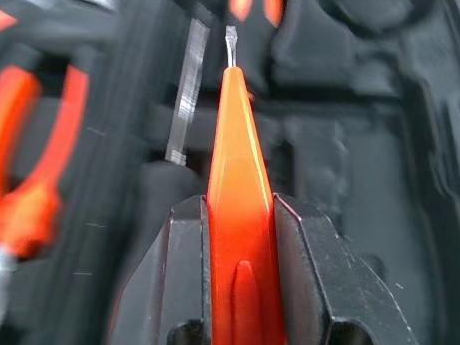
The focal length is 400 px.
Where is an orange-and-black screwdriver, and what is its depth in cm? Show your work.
Pixel: (254, 9)
Endpoints: (225, 19), (275, 30)
Span in pixels = sqrt((275 - 225)**2 + (30 - 19)**2) = 51 px
Actual span ~ 2.5 cm
Depth = focal length * actual span / span in pixels = 400 * 2.5 / 51 = 19.6 cm
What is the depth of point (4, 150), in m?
0.164
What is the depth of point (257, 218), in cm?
8.8
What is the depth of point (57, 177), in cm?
15.1
